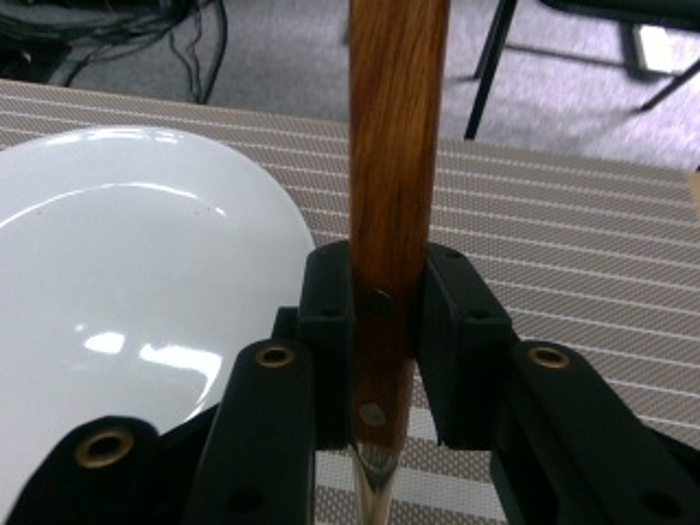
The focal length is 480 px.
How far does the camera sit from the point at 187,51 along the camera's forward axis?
1315 mm

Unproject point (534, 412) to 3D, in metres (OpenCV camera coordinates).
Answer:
(0.024, 0.020, 0.062)

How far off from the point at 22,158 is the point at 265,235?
0.425 ft

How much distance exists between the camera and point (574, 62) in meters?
1.258

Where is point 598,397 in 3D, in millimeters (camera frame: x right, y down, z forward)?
(32, 18, 63)

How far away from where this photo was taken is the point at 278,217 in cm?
21.5

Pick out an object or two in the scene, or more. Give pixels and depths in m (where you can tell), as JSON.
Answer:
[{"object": "plate", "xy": [71, 318], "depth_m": 0.198}, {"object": "wooden-handled utensil", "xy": [397, 132]}]

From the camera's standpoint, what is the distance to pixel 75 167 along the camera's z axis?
0.762 feet

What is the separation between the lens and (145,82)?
1.239 metres

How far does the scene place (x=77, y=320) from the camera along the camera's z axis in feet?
0.650

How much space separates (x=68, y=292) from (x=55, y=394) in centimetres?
4.6

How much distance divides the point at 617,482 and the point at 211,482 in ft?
0.139

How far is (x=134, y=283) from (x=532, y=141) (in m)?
1.072

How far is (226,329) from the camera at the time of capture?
0.648 ft

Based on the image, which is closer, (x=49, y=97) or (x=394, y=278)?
(x=394, y=278)

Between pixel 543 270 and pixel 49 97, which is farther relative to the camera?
pixel 49 97

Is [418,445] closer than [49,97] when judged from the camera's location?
Yes

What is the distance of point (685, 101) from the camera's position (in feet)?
3.900
